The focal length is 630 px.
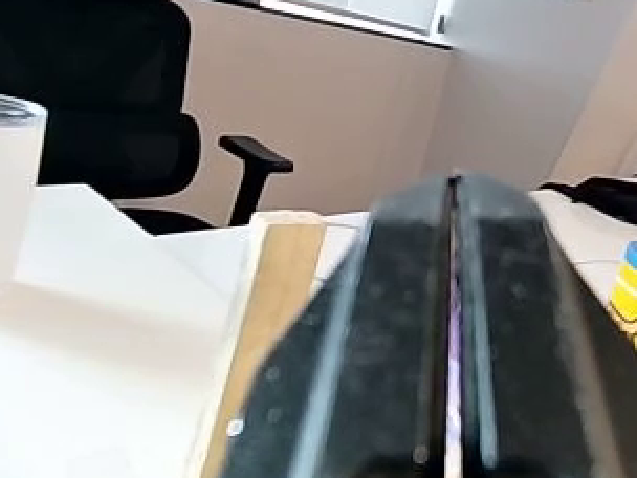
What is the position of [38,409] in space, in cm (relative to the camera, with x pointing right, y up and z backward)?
(-19.5, -11.9, -52.0)

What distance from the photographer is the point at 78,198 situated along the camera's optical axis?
0.88m

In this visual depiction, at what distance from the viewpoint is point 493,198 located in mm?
79

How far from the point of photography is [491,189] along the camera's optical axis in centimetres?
8.1

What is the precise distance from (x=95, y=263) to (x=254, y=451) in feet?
2.33

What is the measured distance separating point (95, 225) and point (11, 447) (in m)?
0.38

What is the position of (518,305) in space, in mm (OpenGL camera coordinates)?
(20, -7, -63)

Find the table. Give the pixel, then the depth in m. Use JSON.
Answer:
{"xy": [30, 414], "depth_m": 0.514}

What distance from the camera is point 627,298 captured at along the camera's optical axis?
1.627 feet

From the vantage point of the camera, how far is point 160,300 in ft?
2.27

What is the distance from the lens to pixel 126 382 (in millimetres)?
564

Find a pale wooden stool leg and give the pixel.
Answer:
[256,361]

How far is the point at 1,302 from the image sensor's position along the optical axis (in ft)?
2.08

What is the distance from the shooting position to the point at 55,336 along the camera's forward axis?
60.4 cm

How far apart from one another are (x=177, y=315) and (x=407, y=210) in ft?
2.00
